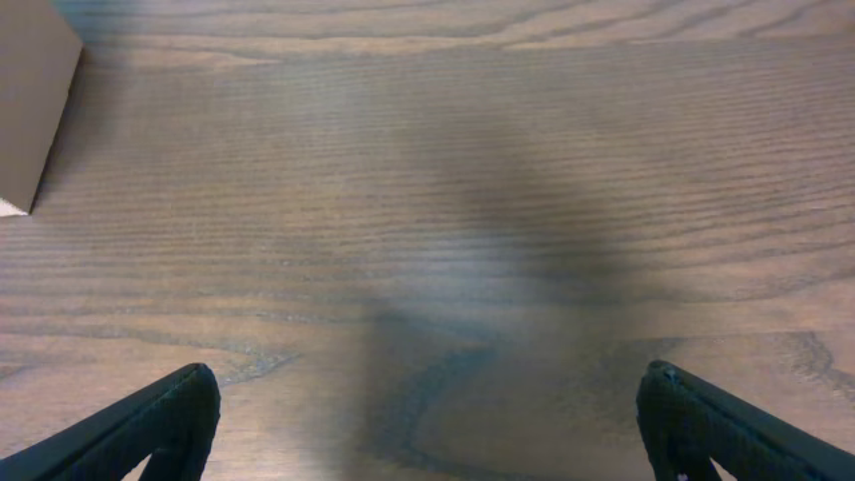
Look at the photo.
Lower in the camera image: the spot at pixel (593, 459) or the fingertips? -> the spot at pixel (593, 459)
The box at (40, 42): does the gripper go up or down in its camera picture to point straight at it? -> up
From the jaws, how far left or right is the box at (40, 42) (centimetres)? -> 22.0 to the left
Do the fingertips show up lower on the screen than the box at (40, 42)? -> yes
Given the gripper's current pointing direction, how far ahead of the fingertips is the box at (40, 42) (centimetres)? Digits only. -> 19.6
